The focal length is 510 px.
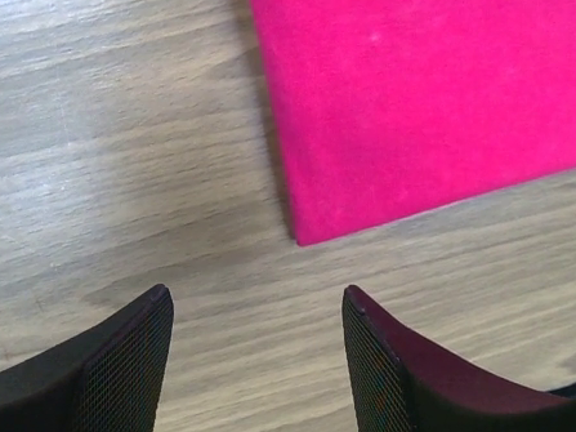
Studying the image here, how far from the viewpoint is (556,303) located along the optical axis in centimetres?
22.7

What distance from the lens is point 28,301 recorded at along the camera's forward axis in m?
0.176

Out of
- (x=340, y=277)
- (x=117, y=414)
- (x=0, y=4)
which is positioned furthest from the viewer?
(x=340, y=277)

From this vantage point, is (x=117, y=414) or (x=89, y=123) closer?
(x=117, y=414)

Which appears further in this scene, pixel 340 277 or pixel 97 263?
pixel 340 277

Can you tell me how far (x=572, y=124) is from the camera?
0.185 meters

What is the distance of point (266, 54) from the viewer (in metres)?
0.157

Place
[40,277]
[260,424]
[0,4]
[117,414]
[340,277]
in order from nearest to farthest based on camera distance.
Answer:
[117,414] < [0,4] < [40,277] < [340,277] < [260,424]

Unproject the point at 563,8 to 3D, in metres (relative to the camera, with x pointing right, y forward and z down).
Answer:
(0.091, 0.170, -0.068)

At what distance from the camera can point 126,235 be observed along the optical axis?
17.4 centimetres

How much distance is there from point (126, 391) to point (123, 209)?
80mm

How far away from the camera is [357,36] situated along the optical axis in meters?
0.160

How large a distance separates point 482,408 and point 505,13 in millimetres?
145

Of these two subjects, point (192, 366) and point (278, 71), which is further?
point (192, 366)

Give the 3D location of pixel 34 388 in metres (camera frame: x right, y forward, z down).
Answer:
(-0.038, 0.074, 0.026)

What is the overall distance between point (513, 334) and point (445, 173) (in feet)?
0.315

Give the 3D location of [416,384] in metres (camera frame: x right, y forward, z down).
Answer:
(0.020, 0.077, 0.026)

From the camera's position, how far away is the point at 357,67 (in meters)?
0.163

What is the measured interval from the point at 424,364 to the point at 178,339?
5.08 inches

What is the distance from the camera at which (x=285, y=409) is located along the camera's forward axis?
0.724 ft

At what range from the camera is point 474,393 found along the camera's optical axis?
7.2 cm

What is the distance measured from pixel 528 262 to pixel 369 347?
0.444 ft

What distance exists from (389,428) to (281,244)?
4.10 inches
